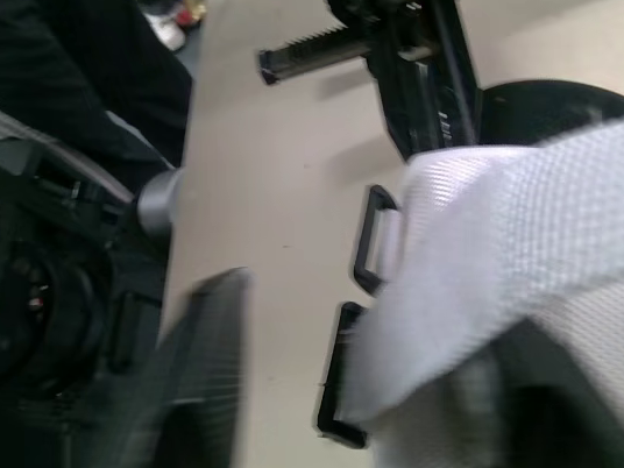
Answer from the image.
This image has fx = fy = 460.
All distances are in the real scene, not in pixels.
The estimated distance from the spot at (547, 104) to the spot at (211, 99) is 175 millimeters.
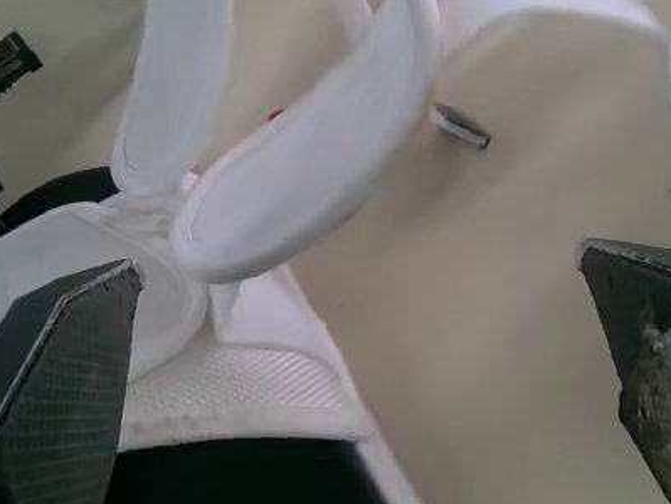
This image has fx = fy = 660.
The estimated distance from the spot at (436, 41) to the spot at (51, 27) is 243 millimeters.
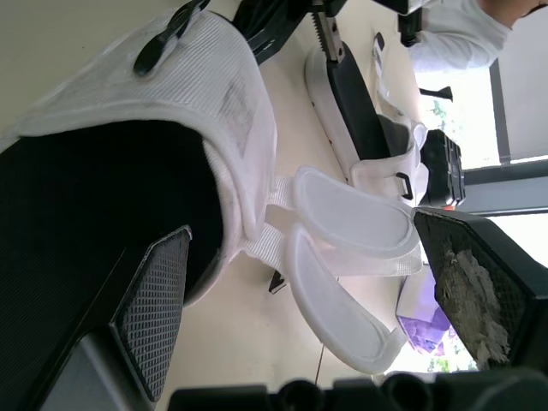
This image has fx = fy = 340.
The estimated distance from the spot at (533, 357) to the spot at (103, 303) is 81 millimeters.
